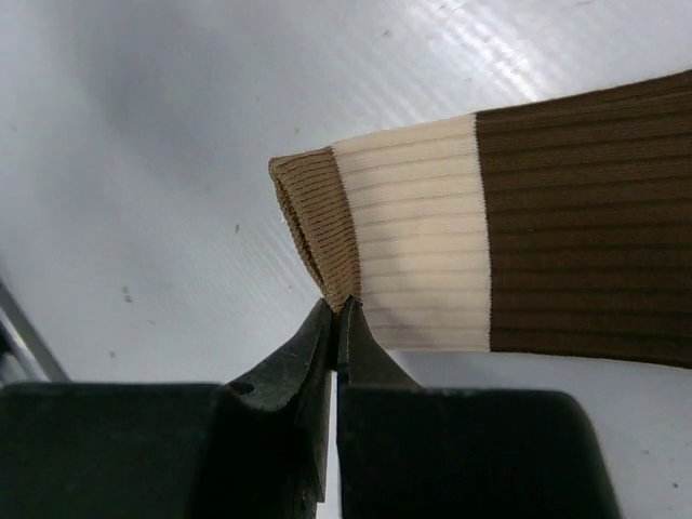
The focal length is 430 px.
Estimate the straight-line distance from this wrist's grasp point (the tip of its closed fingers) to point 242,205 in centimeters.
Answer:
6.6

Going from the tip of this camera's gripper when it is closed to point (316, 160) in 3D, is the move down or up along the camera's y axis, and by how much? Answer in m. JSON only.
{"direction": "up", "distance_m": 0.051}

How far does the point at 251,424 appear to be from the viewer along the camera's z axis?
4.4 centimetres

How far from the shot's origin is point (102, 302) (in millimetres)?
227

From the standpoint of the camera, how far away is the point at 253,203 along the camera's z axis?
17.8cm

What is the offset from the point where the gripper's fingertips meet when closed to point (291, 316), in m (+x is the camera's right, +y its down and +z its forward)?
(-0.022, 0.007, 0.032)

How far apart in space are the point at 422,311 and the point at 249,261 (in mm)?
79

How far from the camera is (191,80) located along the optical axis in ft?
0.59

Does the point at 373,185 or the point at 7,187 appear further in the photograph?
the point at 7,187

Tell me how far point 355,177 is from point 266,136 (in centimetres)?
4.5

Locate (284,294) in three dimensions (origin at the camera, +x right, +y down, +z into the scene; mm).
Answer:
(-30, 16, 180)

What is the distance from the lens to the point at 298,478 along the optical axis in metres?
0.07

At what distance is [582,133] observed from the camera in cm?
12.4

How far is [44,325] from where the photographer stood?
250 millimetres

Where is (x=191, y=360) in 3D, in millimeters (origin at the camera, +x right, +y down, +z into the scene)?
(-80, 51, 208)

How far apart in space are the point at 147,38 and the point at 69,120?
0.07 m

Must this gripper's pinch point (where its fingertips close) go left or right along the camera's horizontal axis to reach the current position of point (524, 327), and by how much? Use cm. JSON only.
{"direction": "right", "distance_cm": 6.1}

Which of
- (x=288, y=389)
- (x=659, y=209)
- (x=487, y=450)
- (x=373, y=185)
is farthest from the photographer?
(x=373, y=185)

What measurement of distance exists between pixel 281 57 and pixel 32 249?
0.19 meters

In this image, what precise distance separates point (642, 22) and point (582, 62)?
1.7 centimetres

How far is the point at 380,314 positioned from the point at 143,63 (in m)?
0.15

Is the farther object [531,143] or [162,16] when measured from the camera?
[162,16]

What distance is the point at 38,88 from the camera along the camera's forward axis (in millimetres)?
215

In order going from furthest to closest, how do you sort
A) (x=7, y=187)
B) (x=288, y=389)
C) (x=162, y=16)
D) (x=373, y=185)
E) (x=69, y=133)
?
(x=7, y=187) > (x=69, y=133) > (x=162, y=16) > (x=373, y=185) > (x=288, y=389)

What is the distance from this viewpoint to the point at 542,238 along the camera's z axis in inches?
5.20

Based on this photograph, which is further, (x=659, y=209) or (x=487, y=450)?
(x=659, y=209)

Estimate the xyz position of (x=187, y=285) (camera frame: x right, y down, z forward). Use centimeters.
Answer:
(-7.9, 1.4, 20.1)
